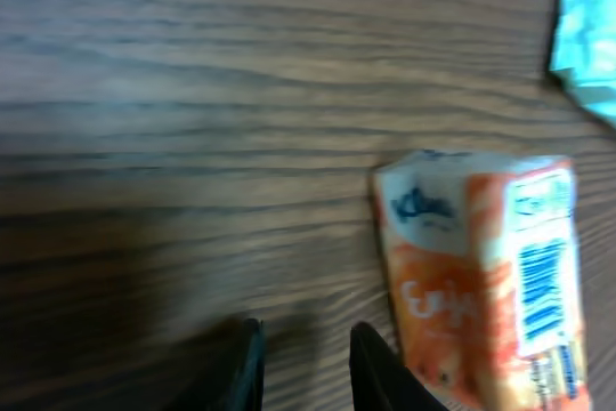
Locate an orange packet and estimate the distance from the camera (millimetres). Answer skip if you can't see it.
480,287, 94 mm

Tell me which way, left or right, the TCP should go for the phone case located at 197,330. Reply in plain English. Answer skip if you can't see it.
skip

